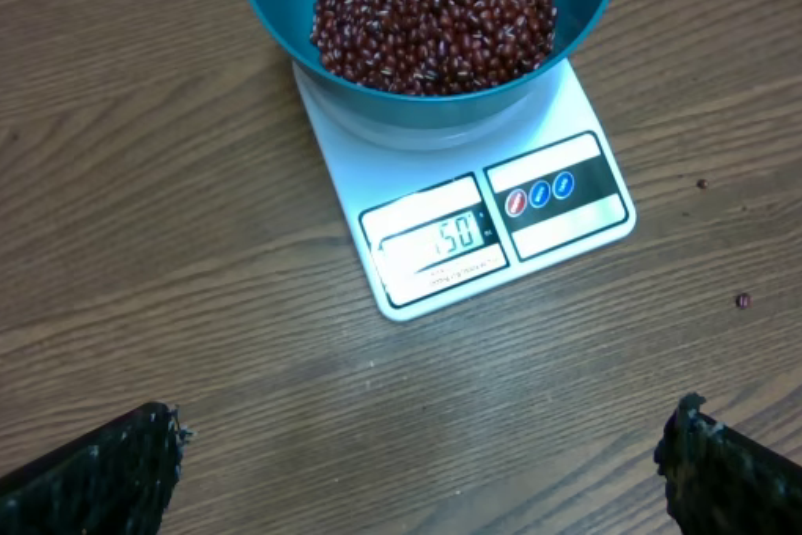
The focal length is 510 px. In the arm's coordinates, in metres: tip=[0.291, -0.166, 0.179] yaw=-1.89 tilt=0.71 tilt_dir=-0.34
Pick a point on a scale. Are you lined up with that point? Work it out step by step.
Scale: pixel (486, 199)
Spot straight below the gripper: (418, 402)
Offset right in the image ~ 0.035 m
Offset up in the image ~ 0.108 m
Image right, in the arm's axes = (cos(yaw), sin(yaw)) = (cos(-1.89), sin(-1.89)) = (-0.314, -0.949)
Image up, in the arm's axes = (-sin(yaw), cos(yaw)) = (0.949, -0.314)
Move = offset right * image right + offset up * image up = 0.035 * (-0.314, -0.949) + 0.108 * (0.949, -0.314) = (0.092, -0.067) m
New position = tip + move = (0.291, -0.166) + (0.092, -0.067) = (0.383, -0.233) m
Distance to move = sqrt(0.092**2 + (-0.067)**2) = 0.114 m
Lined up (within 0.02 m)? 0.114 >= 0.02, so no
